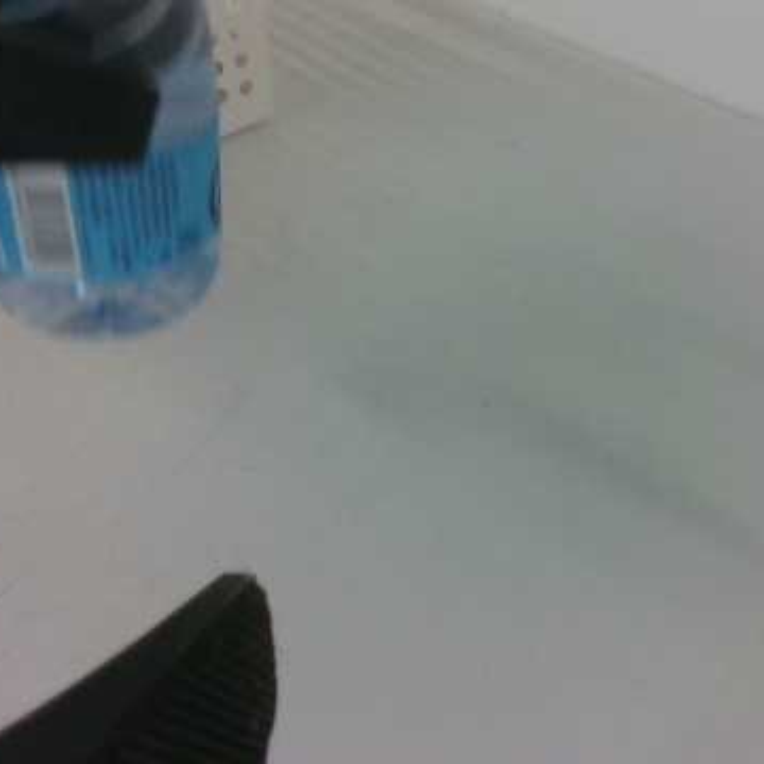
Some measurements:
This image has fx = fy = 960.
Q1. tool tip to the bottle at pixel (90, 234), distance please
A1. roughly 172 millimetres

